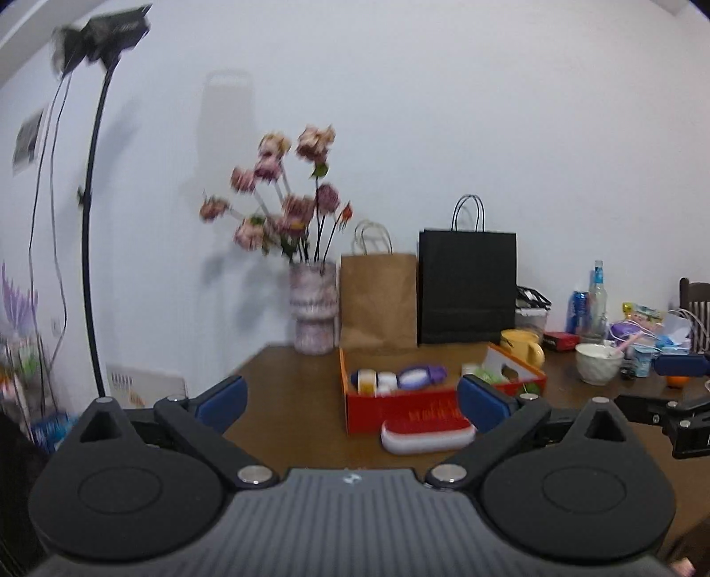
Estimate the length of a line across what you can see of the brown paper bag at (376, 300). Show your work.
Physical size ≈ 20.5 cm
Edge pixels: (340, 300), (416, 300)
Size in the image = 416 − 340 = 76 px
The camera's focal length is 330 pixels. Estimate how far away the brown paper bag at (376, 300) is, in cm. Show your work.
Distance from the camera = focal length × physical size / size in the image = 330 × 20.5 / 76 = 89.0 cm
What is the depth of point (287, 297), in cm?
96.3
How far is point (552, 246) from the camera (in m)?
0.872
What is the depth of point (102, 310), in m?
1.035
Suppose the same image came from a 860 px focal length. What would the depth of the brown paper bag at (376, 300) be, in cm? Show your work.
Distance from the camera = focal length × physical size / size in the image = 860 × 20.5 / 76 = 232.0 cm
